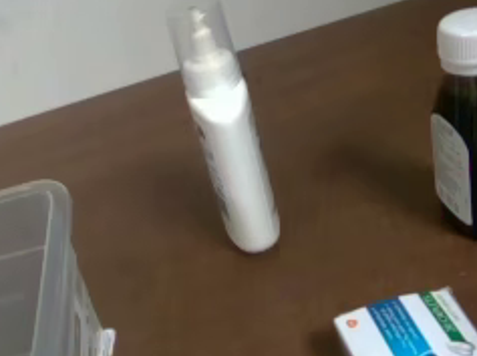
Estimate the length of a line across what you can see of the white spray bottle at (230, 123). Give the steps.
True size: about 2.8 cm
Opposite edges: (197, 132), (252, 118)
Size in pixels = sqrt((252 - 197)^2 + (132 - 118)^2) = 57 px
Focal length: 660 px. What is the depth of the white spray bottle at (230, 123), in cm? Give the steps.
Depth = focal length * true size / size in pixels = 660 * 2.8 / 57 = 32.4 cm
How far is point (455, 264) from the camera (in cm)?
32.2
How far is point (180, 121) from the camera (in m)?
0.546
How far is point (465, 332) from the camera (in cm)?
25.4
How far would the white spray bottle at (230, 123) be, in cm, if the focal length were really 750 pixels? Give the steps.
Depth = focal length * true size / size in pixels = 750 * 2.8 / 57 = 36.8 cm
